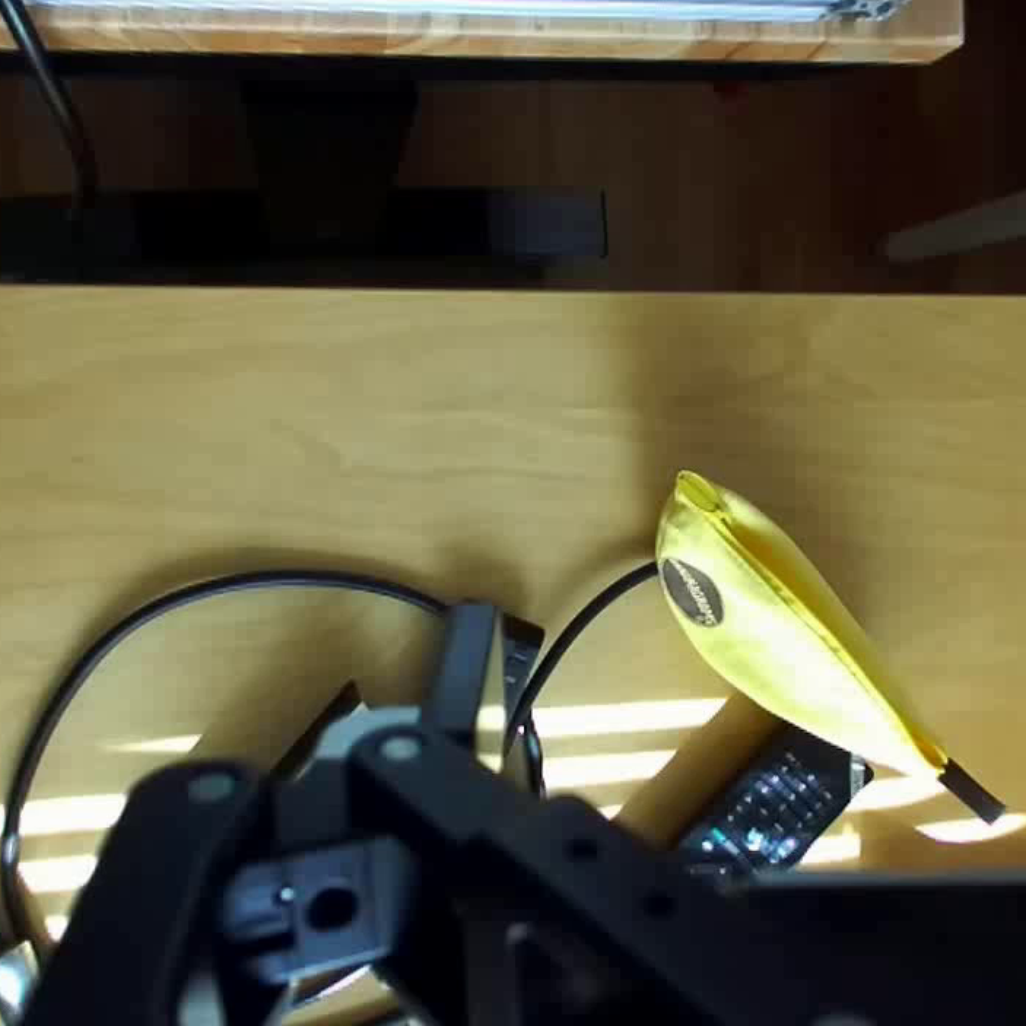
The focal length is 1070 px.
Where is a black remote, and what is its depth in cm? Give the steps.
Pixel: (796, 787)
Edge pixels: (736, 779), (810, 846)
Size in the image = sqrt((810 - 736)**2 + (846 - 779)**2) = 100 px
Real size ~ 5.7 cm
Distance from the camera = focal length * real size / size in the image = 1070 * 5.7 / 100 = 61.0 cm
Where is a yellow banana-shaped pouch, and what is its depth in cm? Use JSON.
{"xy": [769, 626], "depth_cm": 54.1}
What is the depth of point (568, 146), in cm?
140.9
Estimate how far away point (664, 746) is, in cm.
59.1
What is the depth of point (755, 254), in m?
1.485
